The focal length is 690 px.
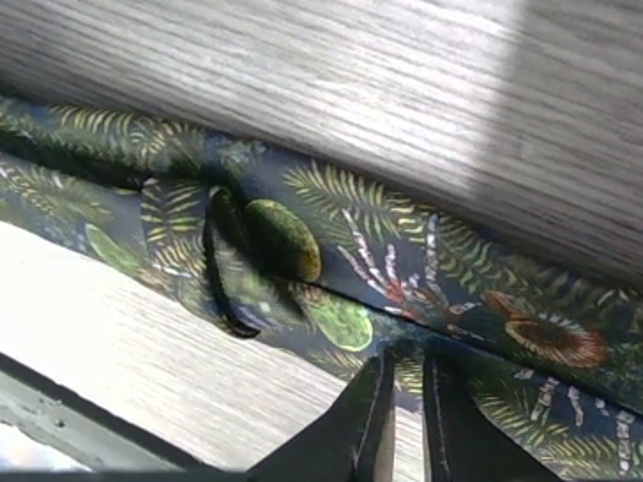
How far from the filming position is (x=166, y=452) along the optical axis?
34.8 centimetres

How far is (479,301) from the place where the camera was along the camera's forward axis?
0.116 metres

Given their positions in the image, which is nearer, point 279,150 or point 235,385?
point 279,150

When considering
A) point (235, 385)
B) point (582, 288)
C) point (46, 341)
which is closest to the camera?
point (582, 288)

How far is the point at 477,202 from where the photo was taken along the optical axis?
0.109 meters

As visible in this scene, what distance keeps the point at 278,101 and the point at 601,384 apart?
0.241 ft

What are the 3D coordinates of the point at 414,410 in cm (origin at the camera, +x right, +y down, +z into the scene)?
(2.2, 4.0, 16.1)

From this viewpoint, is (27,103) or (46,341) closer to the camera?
(27,103)

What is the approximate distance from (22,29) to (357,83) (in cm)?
7.6

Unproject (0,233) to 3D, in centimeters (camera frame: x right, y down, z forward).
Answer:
(-10.1, -0.2, 23.8)

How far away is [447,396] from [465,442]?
2.1 centimetres

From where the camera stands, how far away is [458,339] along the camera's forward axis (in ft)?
0.419

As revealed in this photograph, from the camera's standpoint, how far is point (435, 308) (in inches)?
4.91

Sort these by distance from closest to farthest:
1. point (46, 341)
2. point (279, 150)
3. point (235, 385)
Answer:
point (279, 150) → point (235, 385) → point (46, 341)

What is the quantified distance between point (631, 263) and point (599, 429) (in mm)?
38

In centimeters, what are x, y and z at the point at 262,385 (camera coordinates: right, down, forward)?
(-1.8, 4.5, 21.5)

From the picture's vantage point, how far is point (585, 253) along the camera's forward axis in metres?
0.104

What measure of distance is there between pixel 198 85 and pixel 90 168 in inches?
1.42

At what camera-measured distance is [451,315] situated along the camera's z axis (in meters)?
0.123

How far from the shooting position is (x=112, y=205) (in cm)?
14.8

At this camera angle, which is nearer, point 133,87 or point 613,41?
point 613,41

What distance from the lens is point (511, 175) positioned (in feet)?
0.333

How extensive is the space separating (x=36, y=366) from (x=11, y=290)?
0.083 m
